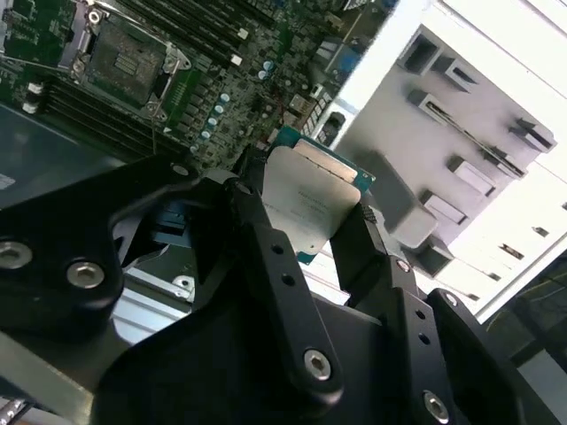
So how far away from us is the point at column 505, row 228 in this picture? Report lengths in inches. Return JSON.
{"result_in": 16.8}
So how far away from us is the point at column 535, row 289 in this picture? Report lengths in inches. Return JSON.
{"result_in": 56.4}
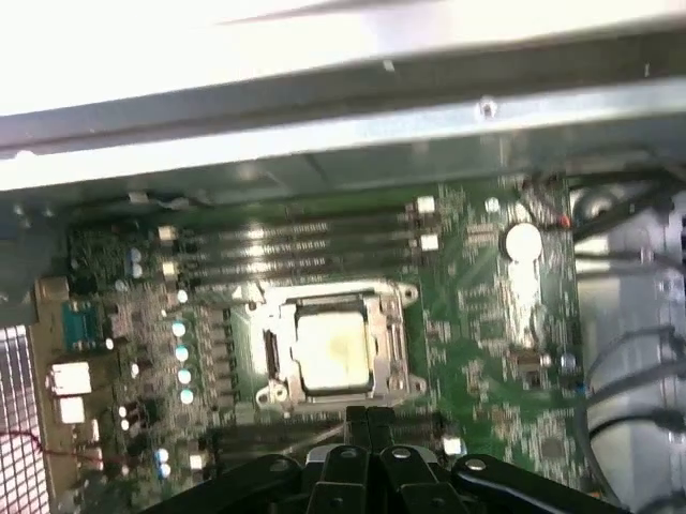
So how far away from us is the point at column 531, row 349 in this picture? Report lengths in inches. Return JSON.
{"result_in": 9.8}
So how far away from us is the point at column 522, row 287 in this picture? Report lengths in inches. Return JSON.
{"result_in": 9.8}
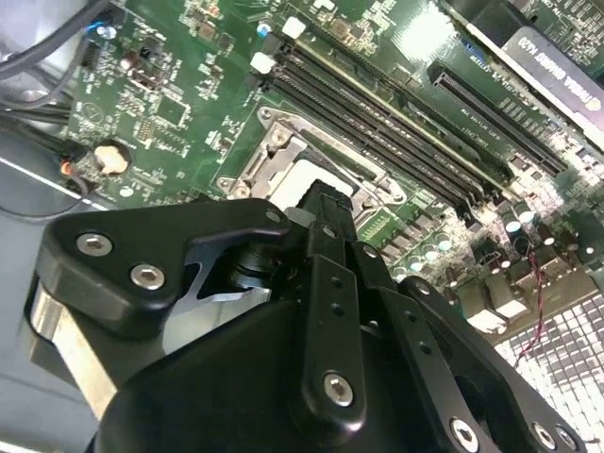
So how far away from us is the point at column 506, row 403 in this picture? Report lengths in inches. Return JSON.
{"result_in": 3.4}
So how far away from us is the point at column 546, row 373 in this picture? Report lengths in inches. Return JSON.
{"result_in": 10.2}
